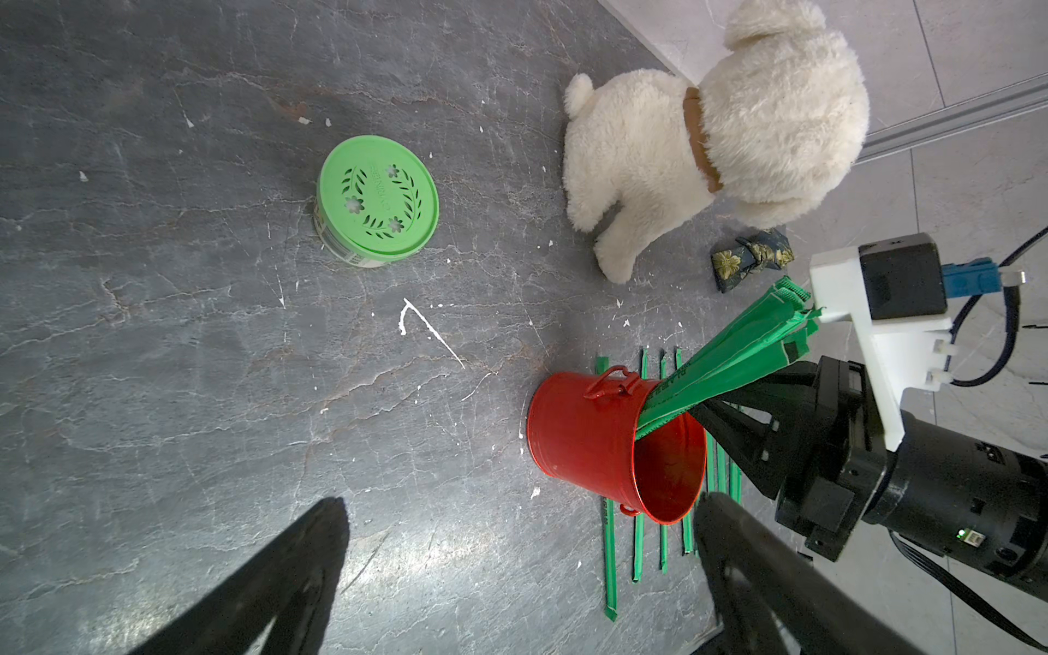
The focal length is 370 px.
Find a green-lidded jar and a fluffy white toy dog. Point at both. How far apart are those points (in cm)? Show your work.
Green-lidded jar: at (378, 199), depth ≈ 21.3 cm
Fluffy white toy dog: at (653, 148), depth ≈ 30.9 cm
Offset across the image ≈ 20.5 cm
Depth offset = 30.9 - 21.3 = 9.6 cm
Straight-line distance = sqrt(offset across the image^2 + depth offset^2) = sqrt(20.5^2 + 9.6^2) = 22.6 cm
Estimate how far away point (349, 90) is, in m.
0.255
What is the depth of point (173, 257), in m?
0.195
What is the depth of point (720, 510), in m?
0.087
